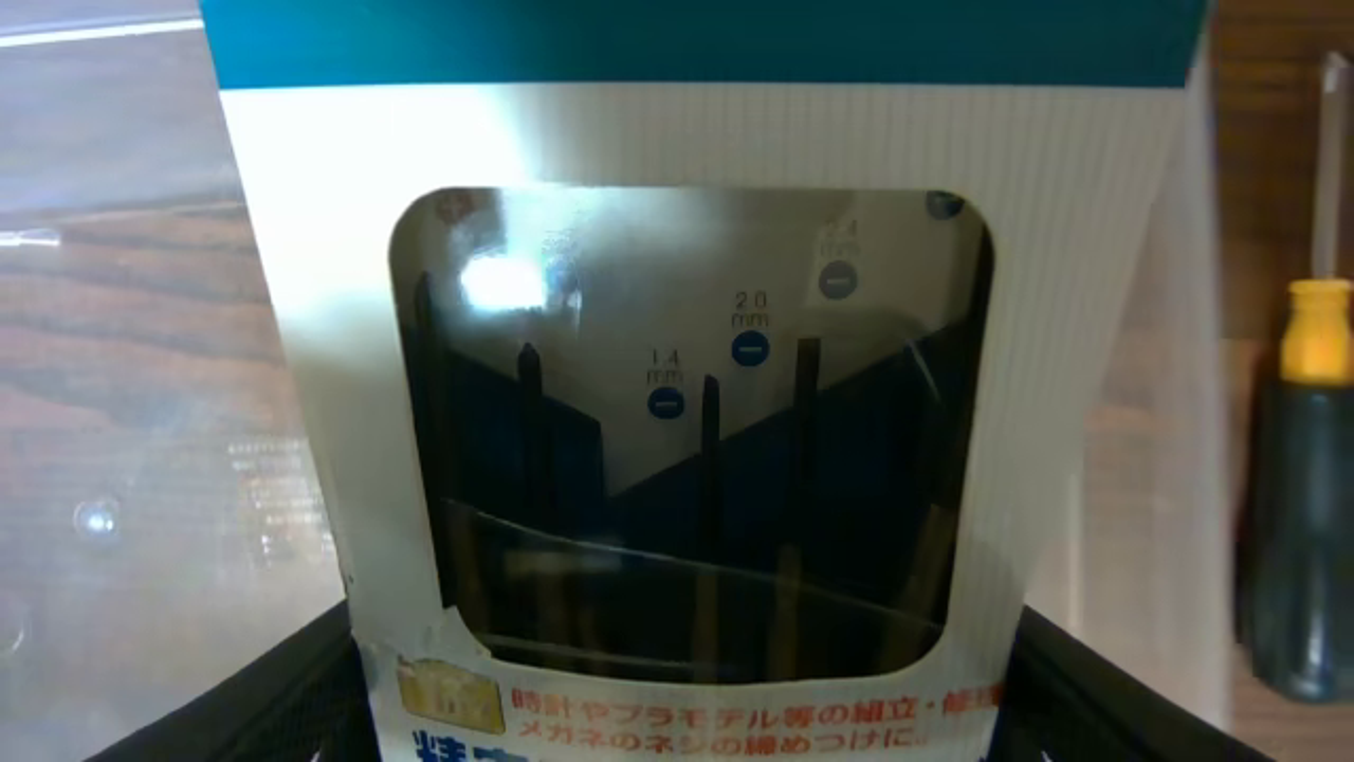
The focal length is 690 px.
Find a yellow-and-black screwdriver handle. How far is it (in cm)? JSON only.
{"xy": [1293, 509], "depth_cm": 15.8}
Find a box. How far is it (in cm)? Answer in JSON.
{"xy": [699, 252], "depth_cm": 6.5}
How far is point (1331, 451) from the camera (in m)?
0.155
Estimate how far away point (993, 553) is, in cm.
6.6
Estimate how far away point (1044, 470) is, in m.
0.063
